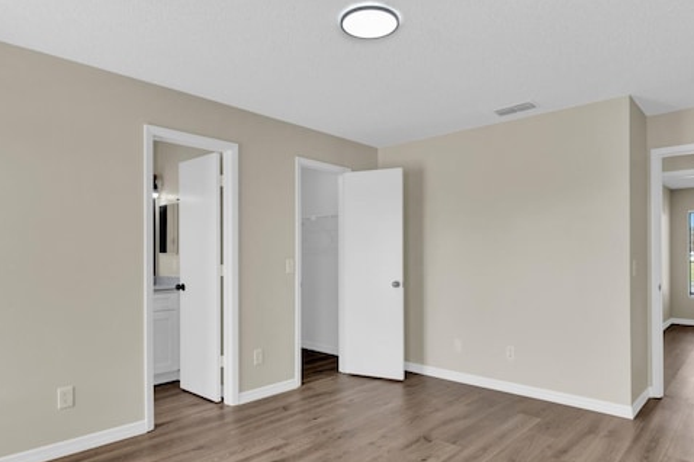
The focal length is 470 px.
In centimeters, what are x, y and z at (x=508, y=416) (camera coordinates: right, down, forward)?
(123, 141, 352)

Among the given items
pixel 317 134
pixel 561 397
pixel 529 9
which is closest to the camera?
pixel 529 9

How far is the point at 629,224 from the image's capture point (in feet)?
11.6

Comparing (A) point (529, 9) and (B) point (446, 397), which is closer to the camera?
(A) point (529, 9)

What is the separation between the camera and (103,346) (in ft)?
10.0

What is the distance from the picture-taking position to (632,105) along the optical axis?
360cm

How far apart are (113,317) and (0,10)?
5.92 feet

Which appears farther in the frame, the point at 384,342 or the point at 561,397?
the point at 384,342

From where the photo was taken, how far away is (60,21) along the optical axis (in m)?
2.48

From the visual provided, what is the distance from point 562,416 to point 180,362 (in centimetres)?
329

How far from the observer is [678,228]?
790 centimetres

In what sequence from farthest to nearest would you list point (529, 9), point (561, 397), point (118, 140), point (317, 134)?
point (317, 134), point (561, 397), point (118, 140), point (529, 9)

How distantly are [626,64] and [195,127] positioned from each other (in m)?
2.97

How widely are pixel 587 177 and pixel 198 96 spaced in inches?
122

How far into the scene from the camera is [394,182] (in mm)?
4687

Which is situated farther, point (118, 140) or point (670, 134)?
point (670, 134)

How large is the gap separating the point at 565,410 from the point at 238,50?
138 inches

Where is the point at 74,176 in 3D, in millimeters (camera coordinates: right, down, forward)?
(-1692, -334, 2979)

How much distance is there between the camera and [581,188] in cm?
379

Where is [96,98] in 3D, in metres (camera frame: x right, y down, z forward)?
(-1.61, -0.85, 3.09)

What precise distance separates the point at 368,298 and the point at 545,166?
6.76 feet

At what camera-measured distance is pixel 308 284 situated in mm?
6018

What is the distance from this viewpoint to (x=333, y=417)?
3.53m
